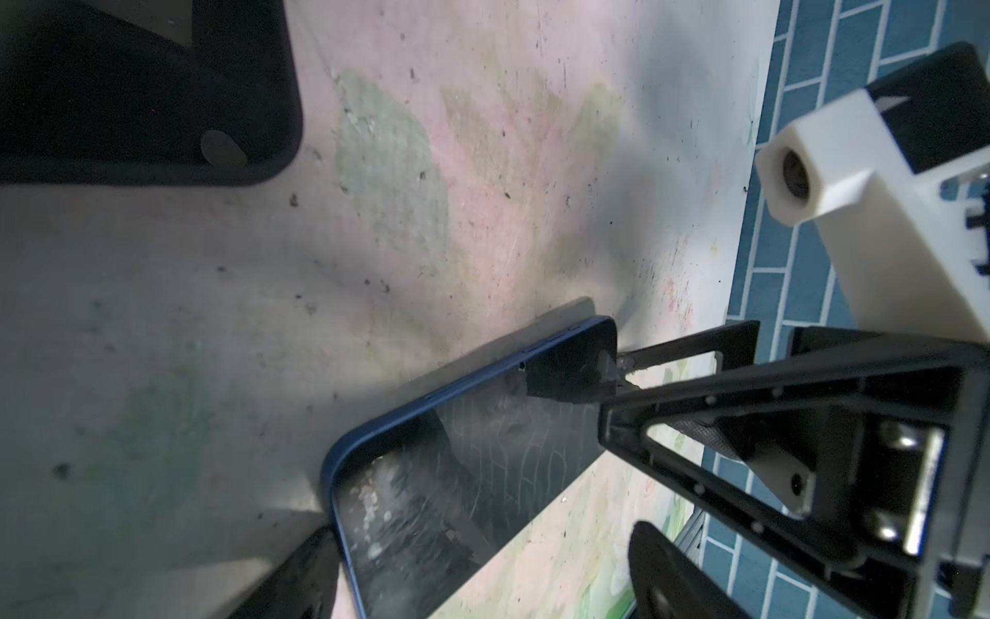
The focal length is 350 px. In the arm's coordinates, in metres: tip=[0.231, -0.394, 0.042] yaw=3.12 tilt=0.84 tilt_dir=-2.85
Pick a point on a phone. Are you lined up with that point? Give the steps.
Phone: at (471, 466)
Going straight down, the gripper lands at: (416, 492)
Gap right in the image: about 0.023 m
Gap up in the image: about -0.002 m
Image right, in the arm's axes = (cos(yaw), sin(yaw)) = (cos(3.12), sin(3.12)) = (-1.000, 0.022)
Image up, in the arm's axes = (-sin(yaw), cos(yaw)) = (-0.022, -1.000)
Move = gap right * image right + gap up * image up = 0.023 * (-1.000, 0.022) + (-0.002) * (-0.022, -1.000) = (-0.023, 0.003) m
Goal = tip + move = (0.231, -0.394) + (-0.023, 0.003) = (0.208, -0.391) m
Distance to move = sqrt((-0.023)^2 + 0.003^2) = 0.023 m
Lined up (within 0.02 m)? 0.023 >= 0.02, so no
